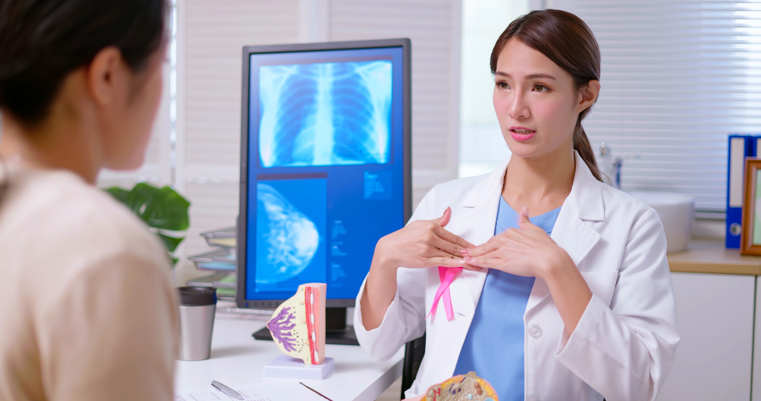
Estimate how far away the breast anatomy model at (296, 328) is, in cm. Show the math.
Edges: (307, 283), (307, 364)
Real size across the line of sight: about 19.0 cm
Size in the image = 364 - 283 = 81 px
Focal length: about 570 px
Depth = focal length * real size / size in the image = 570 * 19.0 / 81 = 133.7 cm
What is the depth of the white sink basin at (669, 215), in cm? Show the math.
Edges: (631, 195), (691, 195)
Real size across the line of sight: about 22.5 cm
Size in the image = 691 - 631 = 60 px
Depth = focal length * real size / size in the image = 570 * 22.5 / 60 = 213.8 cm
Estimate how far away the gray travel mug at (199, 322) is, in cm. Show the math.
Edges: (195, 286), (197, 360)
Real size across the line of sight: about 18.4 cm
Size in the image = sqrt((197 - 195)^2 + (360 - 286)^2) = 74 px
Depth = focal length * real size / size in the image = 570 * 18.4 / 74 = 141.7 cm
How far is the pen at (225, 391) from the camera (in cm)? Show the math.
Edges: (211, 382), (243, 399)
Real size across the line of sight: about 7.6 cm
Size in the image = sqrt((243 - 211)^2 + (399 - 382)^2) = 36 px
Depth = focal length * real size / size in the image = 570 * 7.6 / 36 = 120.3 cm
